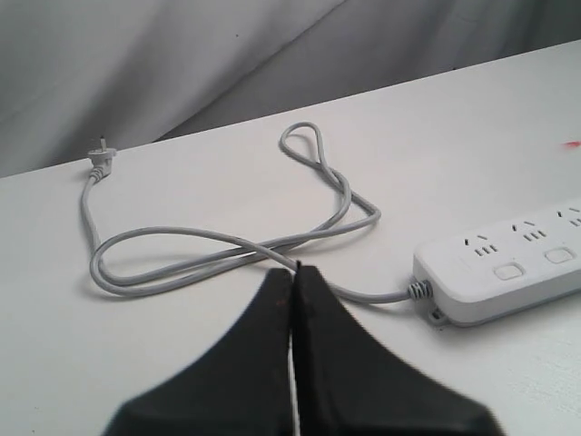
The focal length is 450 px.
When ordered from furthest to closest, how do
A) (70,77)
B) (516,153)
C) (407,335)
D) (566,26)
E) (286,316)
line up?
1. (566,26)
2. (70,77)
3. (516,153)
4. (407,335)
5. (286,316)

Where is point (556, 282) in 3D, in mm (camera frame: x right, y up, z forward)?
(181, -57, 306)

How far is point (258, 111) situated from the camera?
38.99 inches

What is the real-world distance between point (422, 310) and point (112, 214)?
360 mm

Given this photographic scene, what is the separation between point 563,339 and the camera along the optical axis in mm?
297

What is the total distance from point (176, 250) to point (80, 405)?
16.3 cm

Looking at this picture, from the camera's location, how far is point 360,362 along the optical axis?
0.231 ft

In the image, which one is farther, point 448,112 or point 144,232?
point 448,112

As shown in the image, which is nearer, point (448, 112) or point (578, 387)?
point (578, 387)

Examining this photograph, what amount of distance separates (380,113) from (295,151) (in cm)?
15.6

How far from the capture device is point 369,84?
3.519 feet

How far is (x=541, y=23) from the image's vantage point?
115.2cm

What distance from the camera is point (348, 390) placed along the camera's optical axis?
2.39 inches

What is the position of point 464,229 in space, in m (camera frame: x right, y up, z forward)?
(0.161, -0.029, 0.411)

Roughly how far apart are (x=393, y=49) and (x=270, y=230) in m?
0.759

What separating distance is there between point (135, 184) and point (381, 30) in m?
0.702

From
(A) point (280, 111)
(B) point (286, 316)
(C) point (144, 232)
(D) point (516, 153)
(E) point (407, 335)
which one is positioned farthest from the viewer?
(A) point (280, 111)

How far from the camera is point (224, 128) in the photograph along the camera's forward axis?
686 mm

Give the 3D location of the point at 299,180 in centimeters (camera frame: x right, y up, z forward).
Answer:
(1.2, 2.1, 52.6)

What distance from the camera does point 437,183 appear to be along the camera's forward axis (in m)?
0.483

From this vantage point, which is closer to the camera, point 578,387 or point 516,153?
point 578,387

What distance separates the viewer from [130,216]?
0.508m

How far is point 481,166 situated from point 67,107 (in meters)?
0.724
